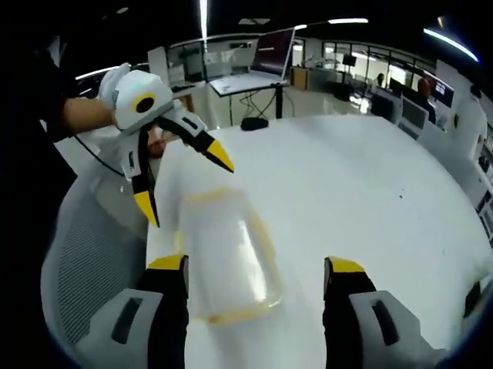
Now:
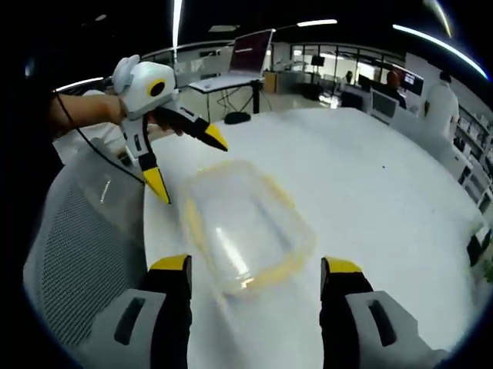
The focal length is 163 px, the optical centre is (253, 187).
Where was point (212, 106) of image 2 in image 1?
[234, 105]
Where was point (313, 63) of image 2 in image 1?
[344, 62]
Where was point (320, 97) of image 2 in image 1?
[351, 98]
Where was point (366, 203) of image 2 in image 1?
[368, 242]
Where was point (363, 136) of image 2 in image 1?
[386, 154]
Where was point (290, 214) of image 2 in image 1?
[281, 247]
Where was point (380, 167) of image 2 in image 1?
[396, 197]
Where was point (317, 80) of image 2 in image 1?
[349, 80]
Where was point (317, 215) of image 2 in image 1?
[309, 252]
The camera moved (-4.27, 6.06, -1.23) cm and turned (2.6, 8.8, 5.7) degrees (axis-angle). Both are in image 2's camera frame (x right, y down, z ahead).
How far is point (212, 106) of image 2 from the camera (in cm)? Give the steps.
Match in image 1: (234, 105)
Lens distortion: too large to triangulate
Depth ≈ 95.8 cm
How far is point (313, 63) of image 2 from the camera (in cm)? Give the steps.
Match in image 1: (344, 62)
Lens distortion: too large to triangulate
Depth ≈ 352.5 cm
